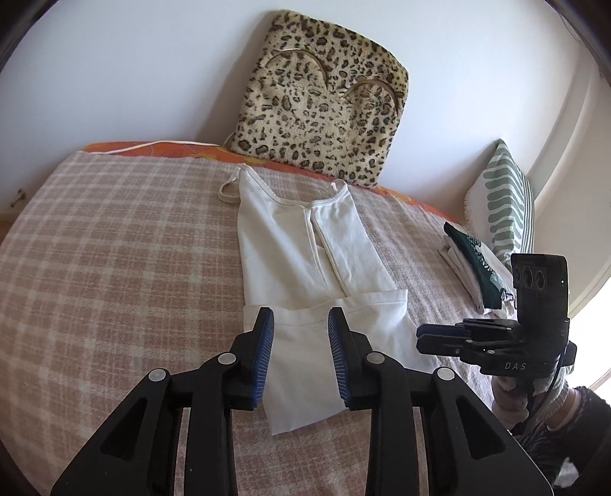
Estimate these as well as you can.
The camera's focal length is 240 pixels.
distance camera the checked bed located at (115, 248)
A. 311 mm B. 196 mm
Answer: B.
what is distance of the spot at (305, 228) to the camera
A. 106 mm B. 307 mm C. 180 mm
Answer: B.
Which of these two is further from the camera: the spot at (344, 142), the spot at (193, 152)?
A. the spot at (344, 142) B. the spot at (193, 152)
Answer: A.
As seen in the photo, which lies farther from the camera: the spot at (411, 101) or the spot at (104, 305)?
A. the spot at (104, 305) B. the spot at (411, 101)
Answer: B.
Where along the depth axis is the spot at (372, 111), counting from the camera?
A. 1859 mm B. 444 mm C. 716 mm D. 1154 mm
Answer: B.
